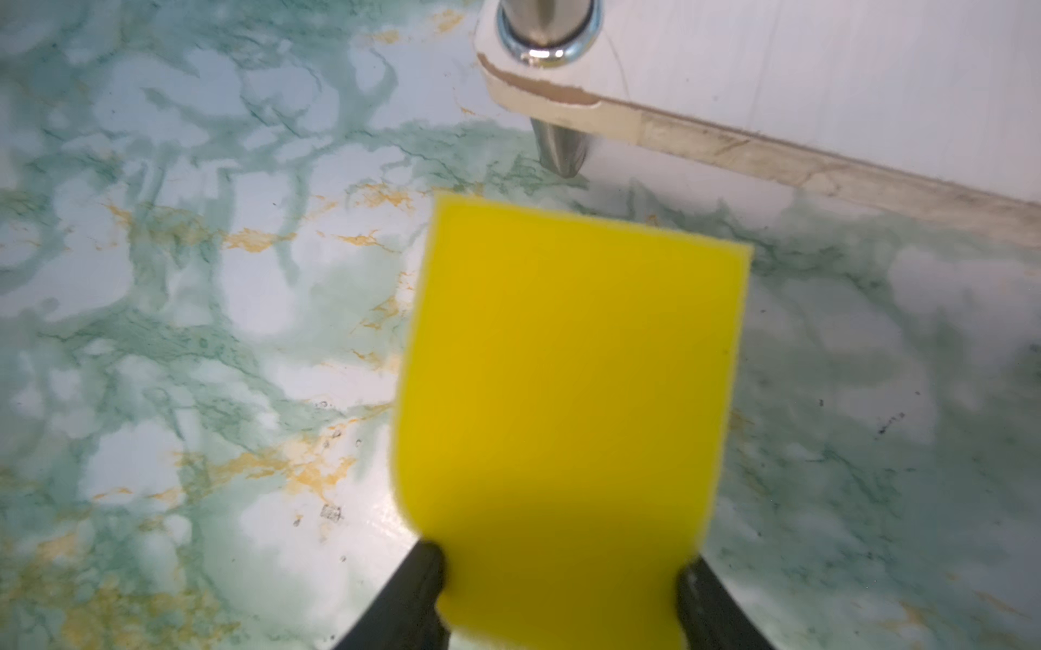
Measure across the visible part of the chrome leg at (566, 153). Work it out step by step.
Actual span: about 2.2 cm
Edge pixels: (536, 144), (584, 158)
Span in the image = sqrt((584 - 536)^2 + (158 - 144)^2) = 50 px
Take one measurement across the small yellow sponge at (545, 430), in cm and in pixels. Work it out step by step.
Actual span: about 6.8 cm
Edge pixels: (398, 408), (720, 458)
Span in the image = sqrt((720 - 398)^2 + (458 - 408)^2) = 326 px
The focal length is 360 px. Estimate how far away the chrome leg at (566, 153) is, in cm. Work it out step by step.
Depth = focal length * actual span / span in the image = 360 * 2.2 / 50 = 15.8 cm
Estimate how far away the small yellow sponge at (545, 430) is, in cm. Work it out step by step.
Depth = focal length * actual span / span in the image = 360 * 6.8 / 326 = 7.5 cm
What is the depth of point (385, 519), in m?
0.153
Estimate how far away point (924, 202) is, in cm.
9.6
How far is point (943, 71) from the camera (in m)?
0.095
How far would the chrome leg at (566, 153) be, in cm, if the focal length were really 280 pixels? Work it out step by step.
Depth = focal length * actual span / span in the image = 280 * 2.2 / 50 = 12.3 cm
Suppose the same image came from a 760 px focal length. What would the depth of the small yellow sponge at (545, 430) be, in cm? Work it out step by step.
Depth = focal length * actual span / span in the image = 760 * 6.8 / 326 = 15.9 cm
